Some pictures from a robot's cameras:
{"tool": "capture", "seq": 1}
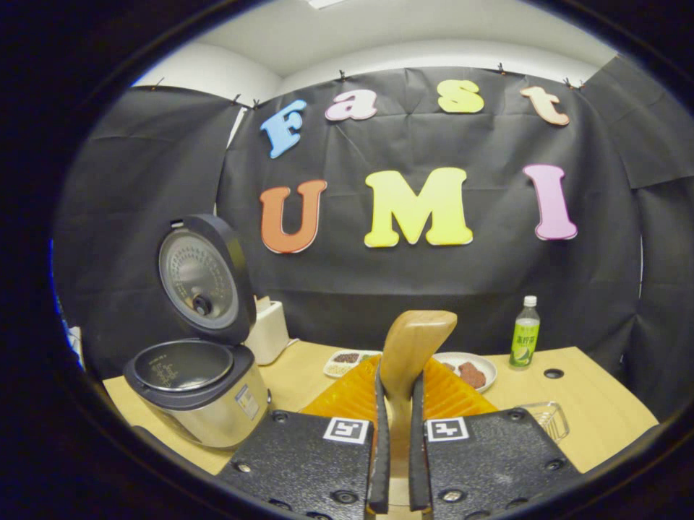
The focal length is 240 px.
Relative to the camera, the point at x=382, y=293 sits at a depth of 73 centimetres.
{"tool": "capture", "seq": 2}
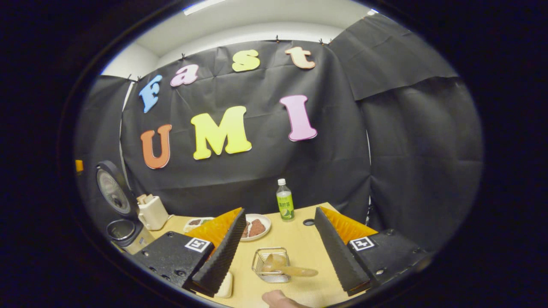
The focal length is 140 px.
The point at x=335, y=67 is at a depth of 75 centimetres.
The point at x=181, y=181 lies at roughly 68 centimetres from the camera.
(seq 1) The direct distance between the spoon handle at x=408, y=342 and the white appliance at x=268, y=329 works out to 59 centimetres.
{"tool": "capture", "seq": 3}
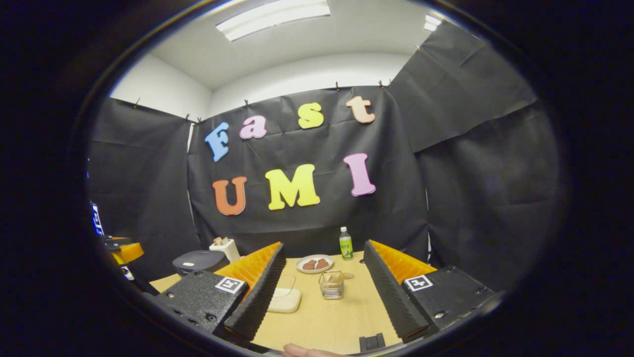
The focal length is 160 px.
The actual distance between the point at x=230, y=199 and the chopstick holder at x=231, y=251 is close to 44 centimetres.
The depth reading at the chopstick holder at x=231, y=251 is 77 centimetres.
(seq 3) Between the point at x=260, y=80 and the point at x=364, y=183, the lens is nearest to the point at x=364, y=183.
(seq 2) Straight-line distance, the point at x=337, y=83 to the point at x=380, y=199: 96 centimetres.
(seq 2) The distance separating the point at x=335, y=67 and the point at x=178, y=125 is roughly 118 centimetres.
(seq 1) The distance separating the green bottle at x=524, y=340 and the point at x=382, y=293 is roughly 45 centimetres.
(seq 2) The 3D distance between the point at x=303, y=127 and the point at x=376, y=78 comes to 62 centimetres.
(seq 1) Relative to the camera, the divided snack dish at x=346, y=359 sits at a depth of 59 centimetres.
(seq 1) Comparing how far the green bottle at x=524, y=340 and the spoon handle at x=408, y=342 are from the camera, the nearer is the spoon handle.
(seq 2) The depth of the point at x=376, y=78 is 52 centimetres.
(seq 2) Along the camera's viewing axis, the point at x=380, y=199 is 71 centimetres out.
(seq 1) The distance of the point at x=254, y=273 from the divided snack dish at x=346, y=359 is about 53 centimetres.
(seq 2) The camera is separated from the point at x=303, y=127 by 75 centimetres.
